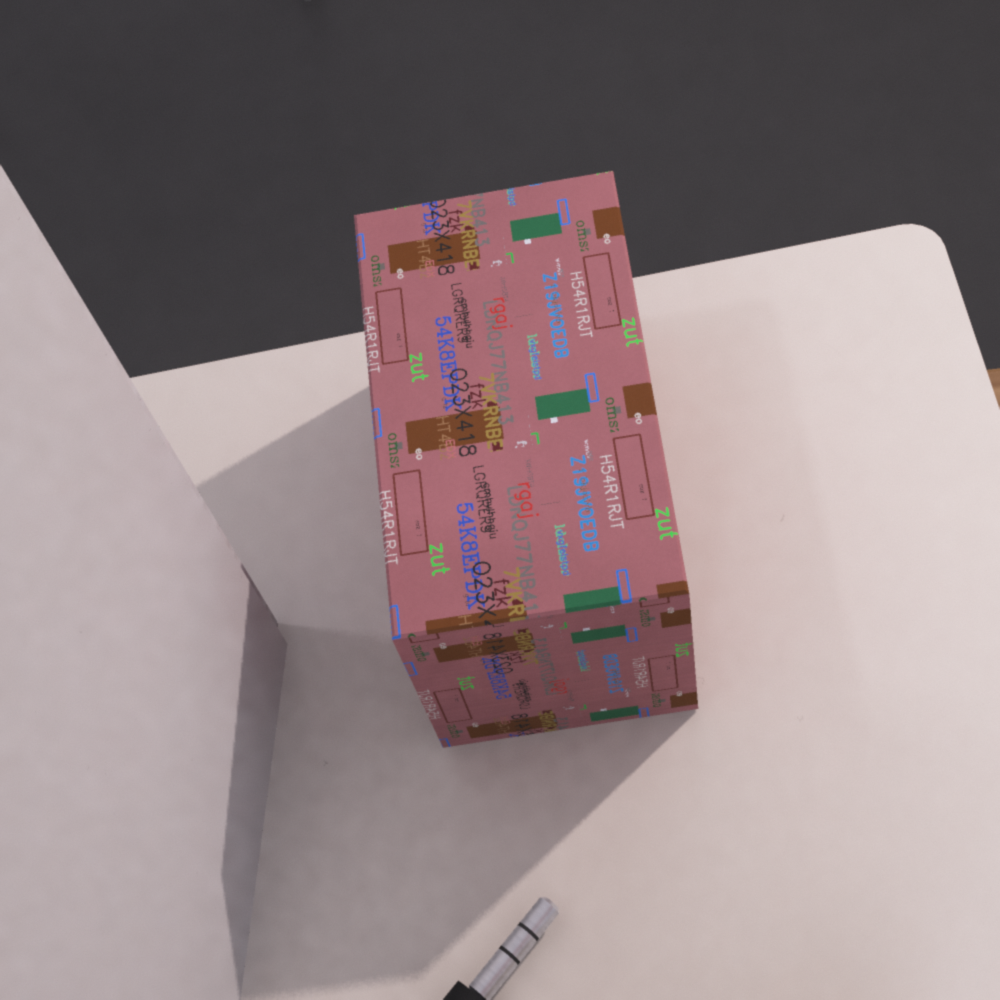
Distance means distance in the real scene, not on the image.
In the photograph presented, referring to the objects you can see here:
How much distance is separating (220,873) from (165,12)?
1.573 meters

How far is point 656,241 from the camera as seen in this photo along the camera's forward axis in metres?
1.637

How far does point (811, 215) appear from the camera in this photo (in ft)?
5.341

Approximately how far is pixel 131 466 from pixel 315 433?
0.157 meters

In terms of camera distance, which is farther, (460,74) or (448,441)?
(460,74)

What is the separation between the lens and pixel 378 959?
0.449 metres

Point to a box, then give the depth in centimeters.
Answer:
[521,464], 42.3 centimeters

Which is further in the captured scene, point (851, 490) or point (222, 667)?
point (851, 490)

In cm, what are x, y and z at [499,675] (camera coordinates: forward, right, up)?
(43.2, 0.0, -4.4)

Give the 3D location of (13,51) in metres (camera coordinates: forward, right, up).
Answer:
(1.855, -0.518, 0.477)

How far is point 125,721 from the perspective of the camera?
14.44 inches

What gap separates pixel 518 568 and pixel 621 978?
112 mm

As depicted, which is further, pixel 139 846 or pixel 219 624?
pixel 219 624

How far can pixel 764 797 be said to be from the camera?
0.456m

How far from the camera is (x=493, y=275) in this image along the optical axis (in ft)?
1.474

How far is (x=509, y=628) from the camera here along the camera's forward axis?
1.339ft

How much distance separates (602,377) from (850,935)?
0.502ft

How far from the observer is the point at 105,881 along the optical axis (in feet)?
1.167
